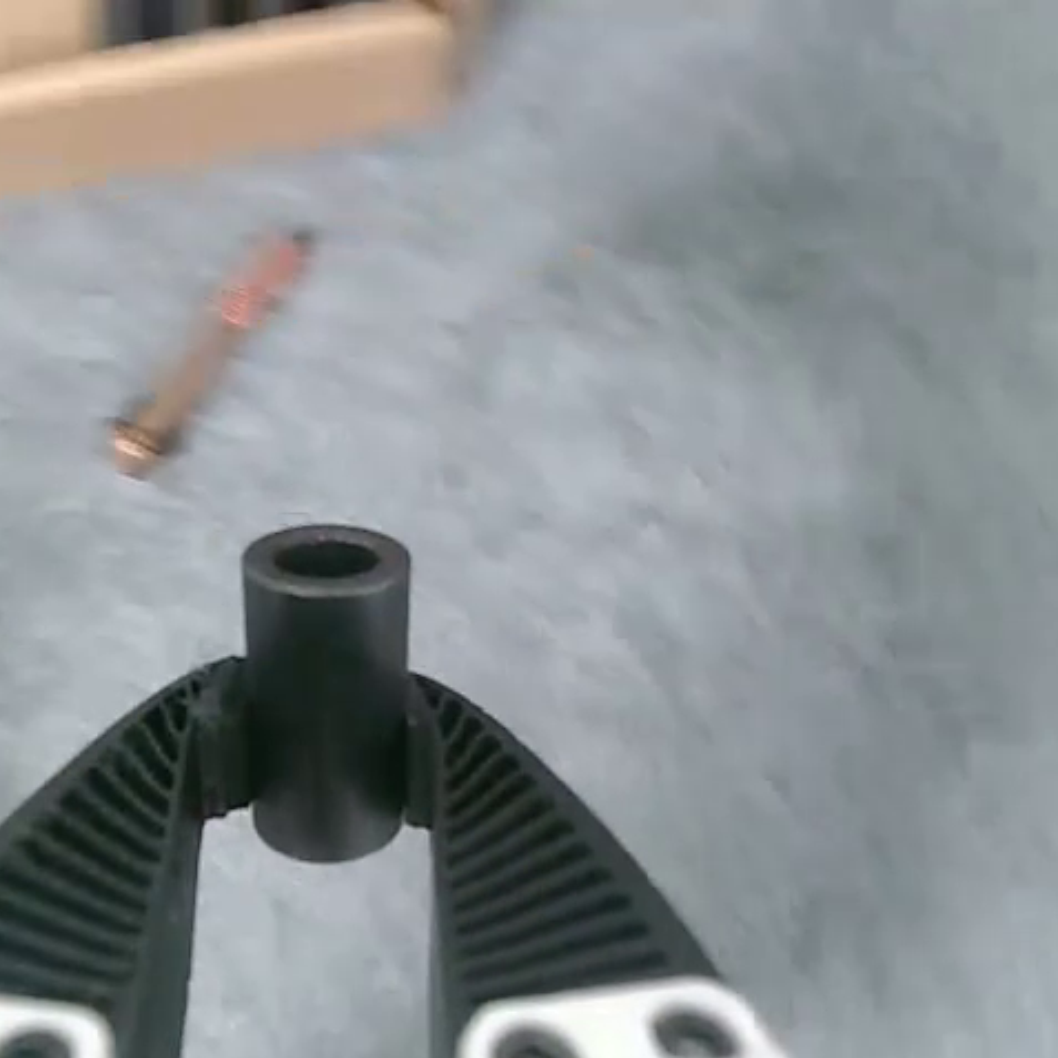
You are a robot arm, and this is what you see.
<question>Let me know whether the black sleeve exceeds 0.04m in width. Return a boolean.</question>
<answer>False</answer>
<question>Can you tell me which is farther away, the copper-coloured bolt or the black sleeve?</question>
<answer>copper-coloured bolt</answer>
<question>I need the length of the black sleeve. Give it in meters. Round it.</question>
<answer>0.04</answer>
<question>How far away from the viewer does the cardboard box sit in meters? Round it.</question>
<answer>0.21</answer>
